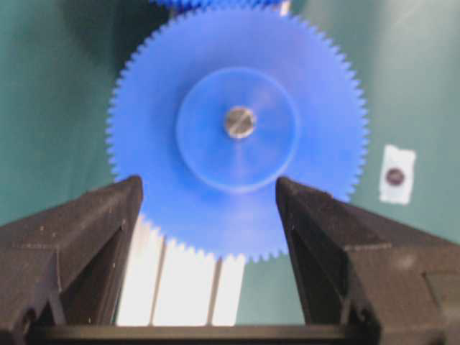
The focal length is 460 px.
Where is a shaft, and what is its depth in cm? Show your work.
Position in the image: (239, 121)
Edge pixels: (239, 106), (239, 138)
Apparent size = 138 − 106 = 32 px
True size ≈ 1.4 cm
Distance from the camera = focal length × true size ÷ apparent size = 460 × 1.4 ÷ 32 = 20.1 cm
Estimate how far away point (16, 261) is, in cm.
9.0
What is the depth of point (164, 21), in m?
0.262
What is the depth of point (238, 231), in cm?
20.9
